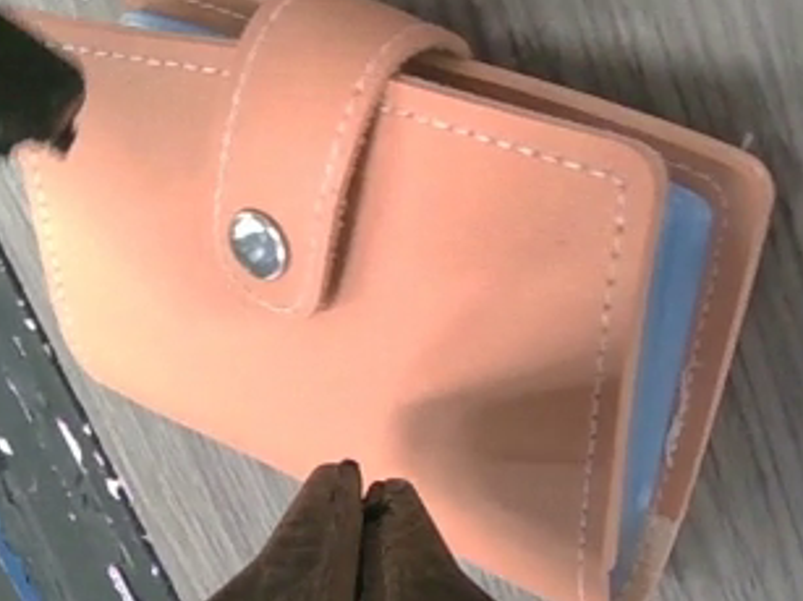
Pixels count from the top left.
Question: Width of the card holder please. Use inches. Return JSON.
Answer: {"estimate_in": 3.8}

